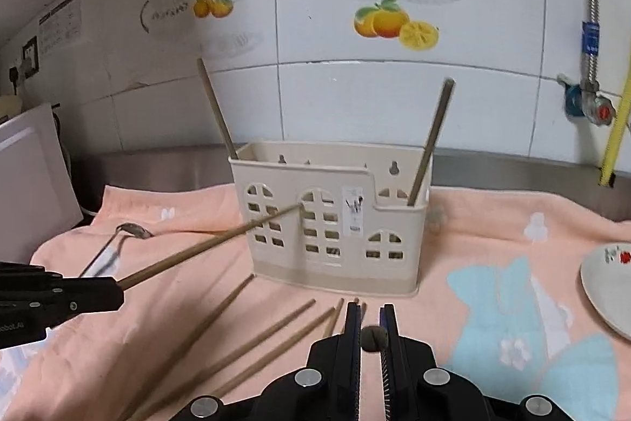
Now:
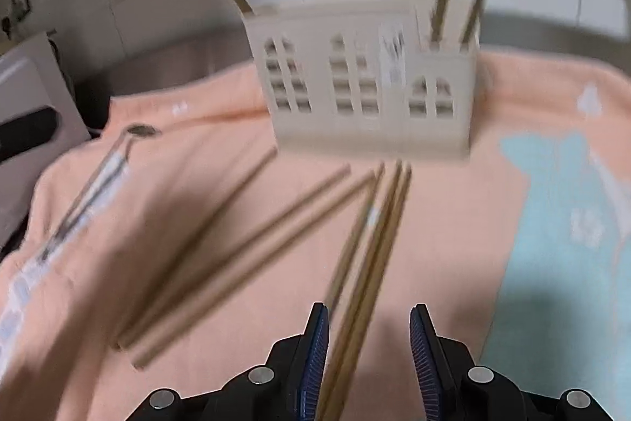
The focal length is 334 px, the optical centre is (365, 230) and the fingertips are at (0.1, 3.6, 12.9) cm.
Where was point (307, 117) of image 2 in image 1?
[280, 253]
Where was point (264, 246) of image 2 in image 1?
[243, 366]
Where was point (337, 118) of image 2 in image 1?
[306, 258]
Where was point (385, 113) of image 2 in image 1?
[346, 258]
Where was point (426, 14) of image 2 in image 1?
[384, 172]
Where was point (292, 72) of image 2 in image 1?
[269, 214]
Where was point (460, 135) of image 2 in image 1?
[409, 276]
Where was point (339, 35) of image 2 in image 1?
[310, 191]
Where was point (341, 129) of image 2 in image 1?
[309, 267]
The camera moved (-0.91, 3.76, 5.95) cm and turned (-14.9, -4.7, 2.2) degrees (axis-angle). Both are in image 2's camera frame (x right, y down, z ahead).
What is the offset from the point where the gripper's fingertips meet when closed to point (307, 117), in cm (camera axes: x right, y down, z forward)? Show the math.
Match in image 1: (280, 253)
Lens distortion: too large to triangulate
Depth ≈ 28.6 cm
Right of the camera ≈ -5.3 cm
Down from the camera ≈ -10.2 cm
Offset = (right, down, depth) - fingertips = (-5.3, -10.2, 28.6) - (0.1, 3.6, 12.9) = (-5.4, -13.8, 15.7) cm
Between the fingers? no
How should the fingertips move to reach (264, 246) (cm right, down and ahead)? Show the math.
Match in image 1: (243, 366)
Lens distortion: too large to triangulate
Depth ≈ 23.8 cm
Right of the camera ≈ -7.4 cm
Down from the camera ≈ 1.2 cm
Offset = (right, down, depth) - fingertips = (-7.4, 1.2, 23.8) - (0.1, 3.6, 12.9) = (-7.5, -2.4, 10.9) cm
Between the fingers? no
